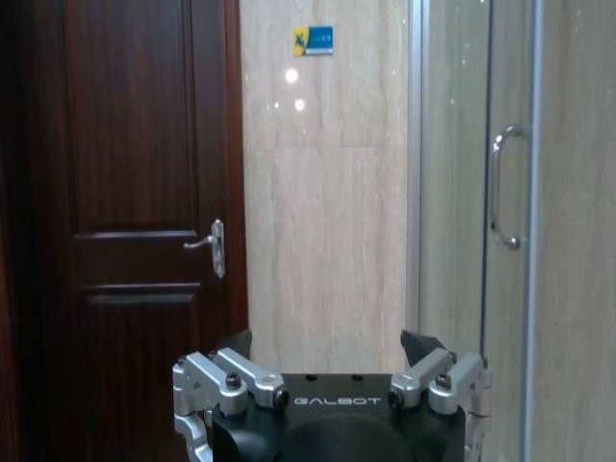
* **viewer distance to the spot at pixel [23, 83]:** 1014 millimeters
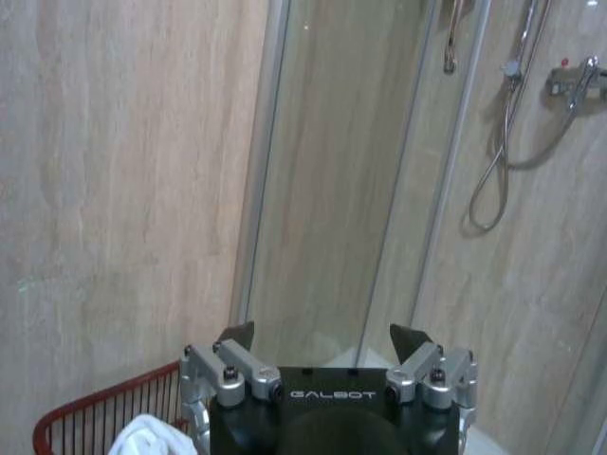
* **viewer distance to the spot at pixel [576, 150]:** 1023 millimeters
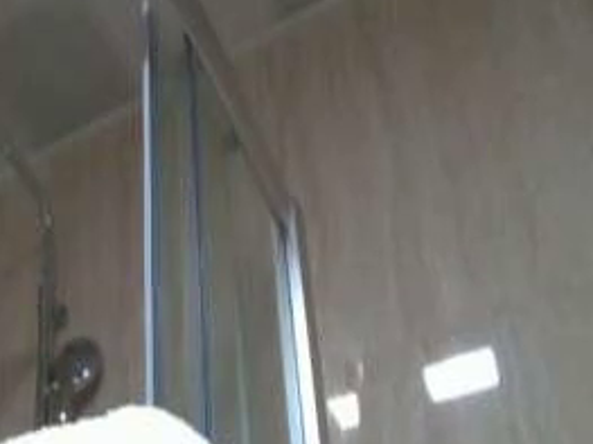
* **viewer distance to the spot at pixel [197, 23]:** 1004 millimeters
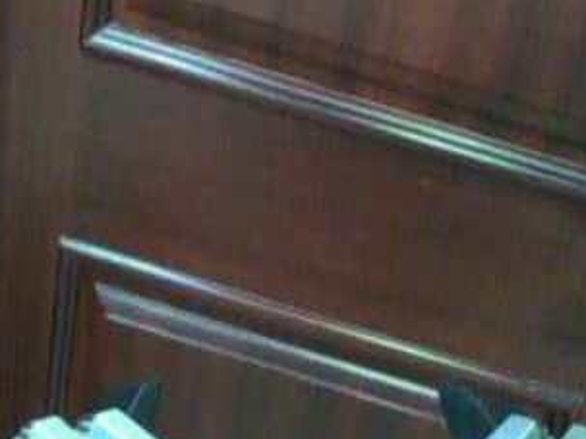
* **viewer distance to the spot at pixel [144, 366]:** 534 millimeters
